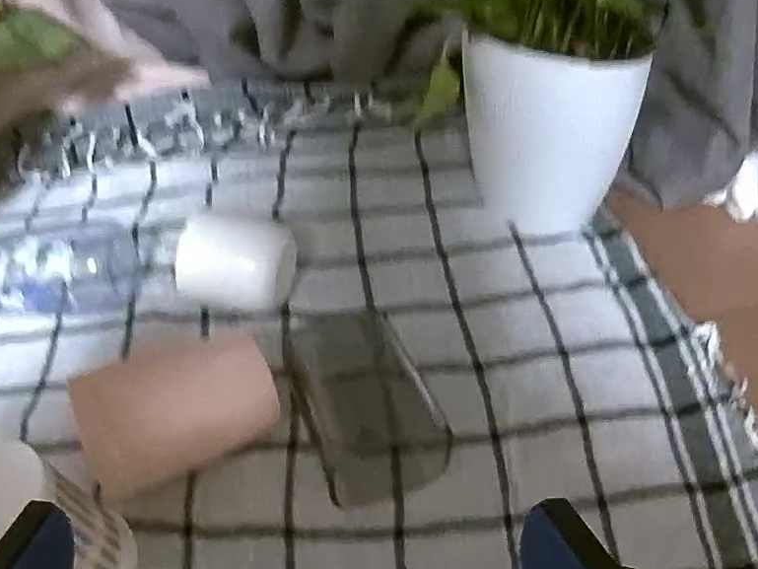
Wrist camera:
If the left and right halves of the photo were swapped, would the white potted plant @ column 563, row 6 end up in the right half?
No.
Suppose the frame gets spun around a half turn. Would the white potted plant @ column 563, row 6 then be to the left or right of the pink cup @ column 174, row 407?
Left.
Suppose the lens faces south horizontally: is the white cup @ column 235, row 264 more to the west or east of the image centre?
East.
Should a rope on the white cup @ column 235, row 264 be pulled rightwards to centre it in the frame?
Yes.
